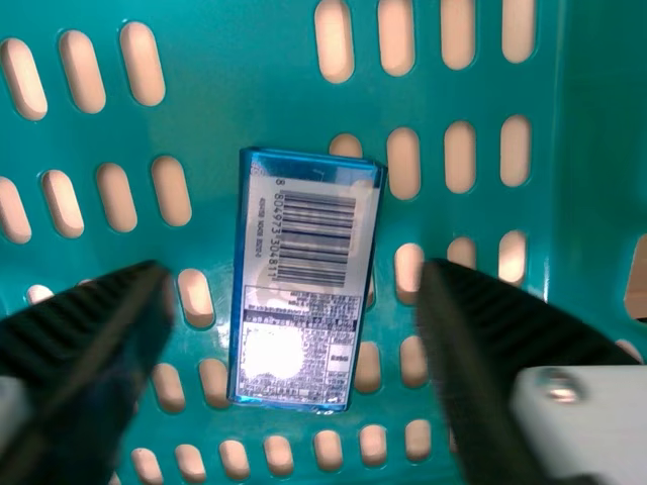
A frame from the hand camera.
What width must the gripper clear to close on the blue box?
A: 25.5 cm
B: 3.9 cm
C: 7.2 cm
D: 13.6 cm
B
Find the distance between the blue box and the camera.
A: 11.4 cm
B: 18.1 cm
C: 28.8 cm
A
